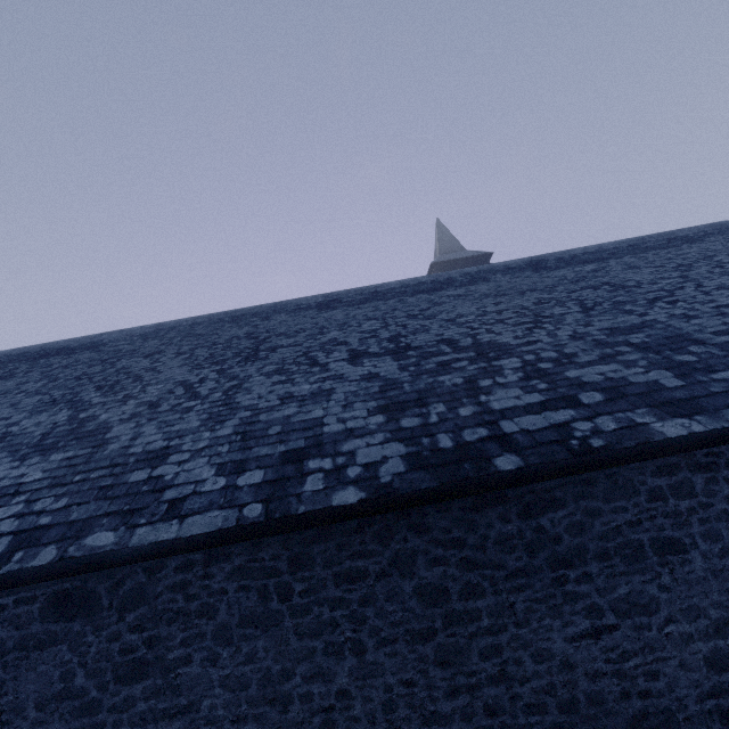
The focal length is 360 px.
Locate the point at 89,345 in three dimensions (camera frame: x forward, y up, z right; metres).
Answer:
(11.41, 0.59, -8.61)

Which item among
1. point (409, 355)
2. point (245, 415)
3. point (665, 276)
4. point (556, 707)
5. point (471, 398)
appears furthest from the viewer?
point (665, 276)

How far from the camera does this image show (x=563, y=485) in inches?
177

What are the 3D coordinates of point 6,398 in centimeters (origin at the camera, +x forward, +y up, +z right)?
(854, -79, -839)

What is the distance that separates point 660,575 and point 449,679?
2691 millimetres

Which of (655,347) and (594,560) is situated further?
(655,347)

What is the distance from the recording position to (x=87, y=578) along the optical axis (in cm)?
434

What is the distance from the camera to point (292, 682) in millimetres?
4000

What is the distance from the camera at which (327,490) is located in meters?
4.57

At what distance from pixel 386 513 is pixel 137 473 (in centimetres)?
379

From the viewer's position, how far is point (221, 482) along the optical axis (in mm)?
5000

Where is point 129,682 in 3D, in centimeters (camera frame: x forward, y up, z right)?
(403, -352, -260)

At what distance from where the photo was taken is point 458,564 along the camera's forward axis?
428cm

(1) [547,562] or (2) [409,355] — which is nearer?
(1) [547,562]

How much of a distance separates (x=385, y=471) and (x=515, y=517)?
1652 mm

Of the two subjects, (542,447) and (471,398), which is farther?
(471,398)

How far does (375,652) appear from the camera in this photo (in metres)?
4.06

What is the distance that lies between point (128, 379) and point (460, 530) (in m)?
7.96

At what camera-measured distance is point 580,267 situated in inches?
456

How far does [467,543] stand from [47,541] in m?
5.17

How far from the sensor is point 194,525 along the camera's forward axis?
4.39 m

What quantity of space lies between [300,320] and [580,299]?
751cm

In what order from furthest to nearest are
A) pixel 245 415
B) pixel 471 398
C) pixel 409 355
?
1. pixel 409 355
2. pixel 245 415
3. pixel 471 398
